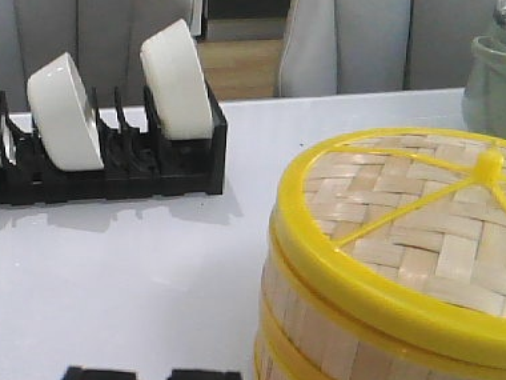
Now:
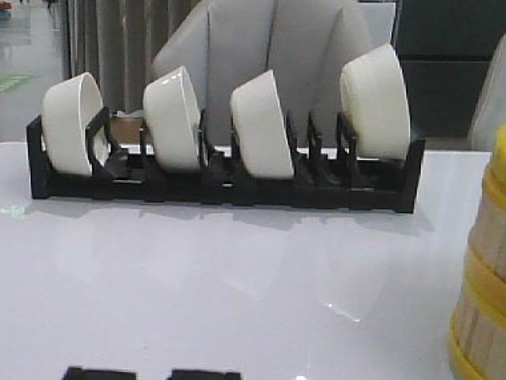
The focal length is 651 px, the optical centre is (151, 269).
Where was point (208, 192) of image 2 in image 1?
[17, 192]
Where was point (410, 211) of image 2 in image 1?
[220, 192]
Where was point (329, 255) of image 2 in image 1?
[144, 262]
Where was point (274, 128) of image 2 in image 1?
[77, 122]
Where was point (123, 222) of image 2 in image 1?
out of view
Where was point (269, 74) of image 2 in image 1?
[64, 57]
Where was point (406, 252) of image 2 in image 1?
[217, 248]
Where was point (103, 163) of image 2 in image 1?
out of view
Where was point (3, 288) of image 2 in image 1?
out of view
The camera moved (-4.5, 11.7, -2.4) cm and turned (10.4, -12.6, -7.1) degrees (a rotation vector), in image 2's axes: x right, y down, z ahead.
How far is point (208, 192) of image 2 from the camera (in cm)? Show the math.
In image 1: (17, 192)
Lens distortion: small
Corrected for the turn = (17, 192) rotated by (-10.4, 12.6, 7.1) degrees = (165, 304)
Disparity in y = 304 − 192 = 112 px
Pixels from centre = 304 − 269 = 35 px
Depth = (focal length × move down − pixels from centre × move ahead) / disparity = (651 × 11.7 − 35 × (-2.4)) / 112 = (7616.7 − (-84)) / 112 = 7700.7 / 112 = 68.8 cm
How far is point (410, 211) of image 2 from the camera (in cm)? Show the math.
In image 1: (220, 192)
Lens distortion: small
Corrected for the turn = (220, 192) rotated by (-10.4, 12.6, 7.1) degrees = (372, 329)
Disparity in y = 329 − 211 = 118 px
Pixels from centre = 329 − 269 = 60 px
Depth = (focal length × move down − pixels from centre × move ahead) / disparity = (651 × 11.7 − 60 × (-2.4)) / 118 = (7616.7 − (-144)) / 118 = 7760.7 / 118 = 65.8 cm
